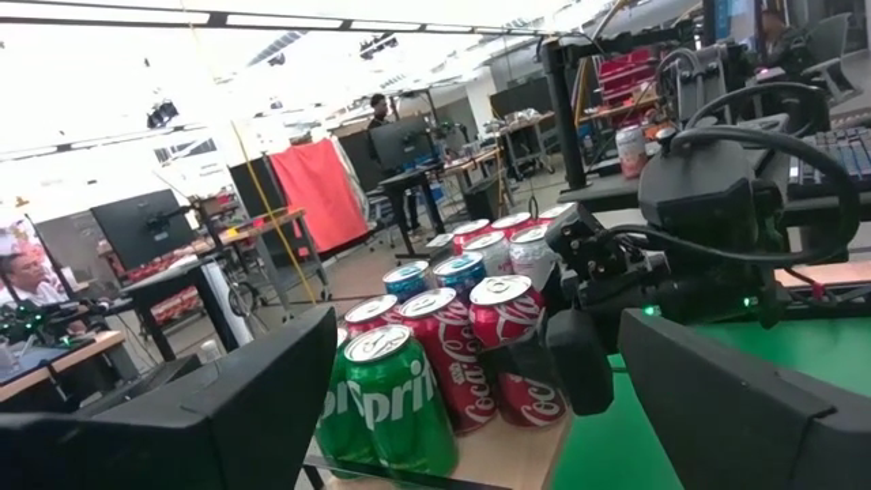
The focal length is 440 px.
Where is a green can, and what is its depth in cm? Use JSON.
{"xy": [391, 380], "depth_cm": 32.2}
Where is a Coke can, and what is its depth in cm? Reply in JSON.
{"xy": [433, 312], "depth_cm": 37.4}
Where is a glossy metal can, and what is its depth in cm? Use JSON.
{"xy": [460, 271], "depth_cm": 42.1}
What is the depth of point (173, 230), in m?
3.060
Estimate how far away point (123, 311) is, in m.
2.774
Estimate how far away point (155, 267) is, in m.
3.058
